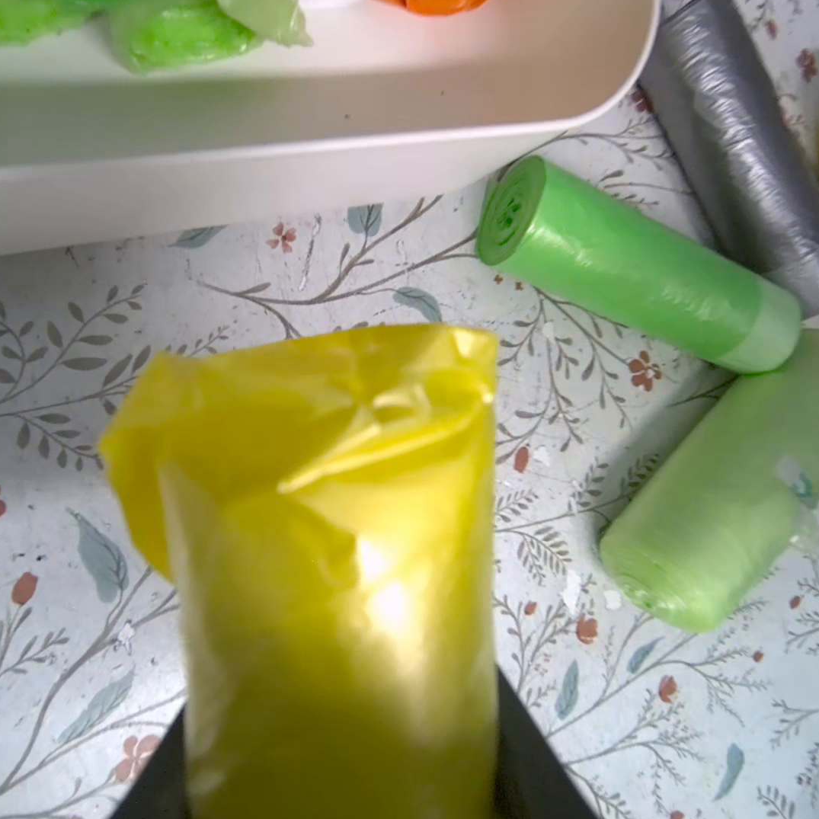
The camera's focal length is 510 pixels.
If the photo were mistakenly rotated 180 degrees and then flipped left-to-right, which side of centre would the grey roll at (783, 231) be on, right or left?
right
When swapping the green roll at (564, 238) and the grey roll at (783, 231), which object travels toward the left of the frame: the green roll at (564, 238) or the grey roll at (783, 231)?
the grey roll
If someone accidentally deleted half the image and the green roll at (564, 238) vanished, which half went, left or right?
right
